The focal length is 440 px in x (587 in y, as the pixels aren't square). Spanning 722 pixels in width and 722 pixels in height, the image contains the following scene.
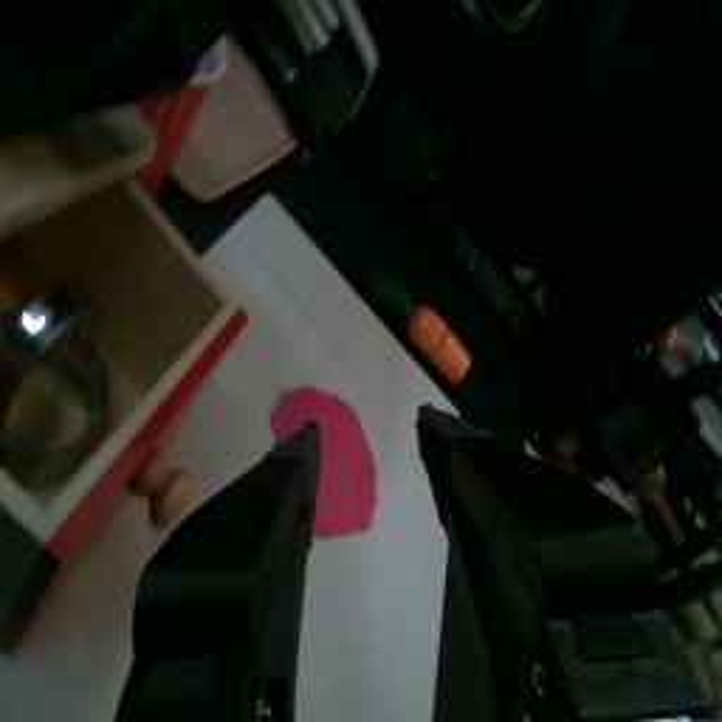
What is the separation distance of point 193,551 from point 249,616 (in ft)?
0.048

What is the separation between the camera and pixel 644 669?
0.065 metres

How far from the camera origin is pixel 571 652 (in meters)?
0.068

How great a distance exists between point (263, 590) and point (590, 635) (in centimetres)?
5.4

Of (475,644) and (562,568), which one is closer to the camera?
(562,568)

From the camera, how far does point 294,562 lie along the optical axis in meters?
0.114

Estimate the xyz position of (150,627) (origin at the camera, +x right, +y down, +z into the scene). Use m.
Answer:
(-0.033, 0.032, 0.069)

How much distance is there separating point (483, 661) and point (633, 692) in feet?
0.138

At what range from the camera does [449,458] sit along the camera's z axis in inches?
4.49

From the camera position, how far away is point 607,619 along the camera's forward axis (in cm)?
7.1

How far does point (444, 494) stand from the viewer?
123 millimetres

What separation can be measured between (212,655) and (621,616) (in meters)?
0.066

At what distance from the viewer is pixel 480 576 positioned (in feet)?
0.362

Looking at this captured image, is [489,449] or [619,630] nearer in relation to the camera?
[619,630]

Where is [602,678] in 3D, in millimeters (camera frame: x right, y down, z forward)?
(36, 35, 65)

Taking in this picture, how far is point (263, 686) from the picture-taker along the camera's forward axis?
0.248ft

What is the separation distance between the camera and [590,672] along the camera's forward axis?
65 millimetres

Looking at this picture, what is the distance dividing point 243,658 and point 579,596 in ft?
0.179

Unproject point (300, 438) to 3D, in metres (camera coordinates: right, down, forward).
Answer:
(-0.018, 0.017, 0.128)
